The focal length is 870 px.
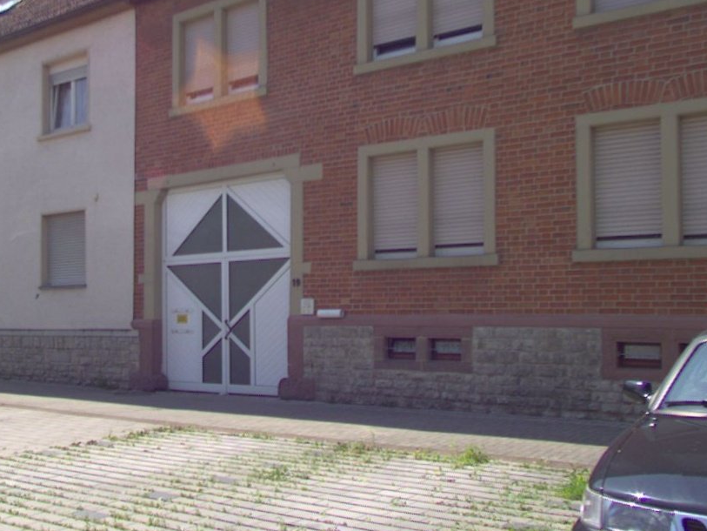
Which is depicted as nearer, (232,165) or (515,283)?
(515,283)

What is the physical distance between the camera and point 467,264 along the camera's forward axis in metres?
12.4

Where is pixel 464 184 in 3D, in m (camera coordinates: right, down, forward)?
(1.51, -1.10, 12.69)

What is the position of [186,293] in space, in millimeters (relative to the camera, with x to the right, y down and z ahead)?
(-2967, 485, 15301)

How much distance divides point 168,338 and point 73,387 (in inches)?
81.8

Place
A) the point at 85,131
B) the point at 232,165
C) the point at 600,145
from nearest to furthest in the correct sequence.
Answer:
the point at 600,145
the point at 232,165
the point at 85,131

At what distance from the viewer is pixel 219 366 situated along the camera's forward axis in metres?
17.0

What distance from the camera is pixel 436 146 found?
12.9 metres

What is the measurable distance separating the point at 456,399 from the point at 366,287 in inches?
82.5

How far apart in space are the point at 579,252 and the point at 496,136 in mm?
1883

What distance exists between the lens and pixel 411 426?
35.1ft

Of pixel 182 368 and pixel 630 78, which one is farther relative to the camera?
pixel 182 368

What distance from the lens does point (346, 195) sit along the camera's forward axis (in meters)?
13.4

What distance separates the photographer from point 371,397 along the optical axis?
13.0 m

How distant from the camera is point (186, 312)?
1526cm

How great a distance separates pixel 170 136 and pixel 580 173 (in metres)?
7.17

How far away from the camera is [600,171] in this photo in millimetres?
11763

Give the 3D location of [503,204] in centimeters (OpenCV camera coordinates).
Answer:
(194, -79, 1222)

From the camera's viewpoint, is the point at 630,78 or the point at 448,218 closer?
the point at 630,78

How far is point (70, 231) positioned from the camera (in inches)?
664

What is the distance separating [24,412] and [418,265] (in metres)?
6.01

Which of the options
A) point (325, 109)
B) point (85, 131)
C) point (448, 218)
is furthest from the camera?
point (85, 131)

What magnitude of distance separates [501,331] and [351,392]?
2449 mm
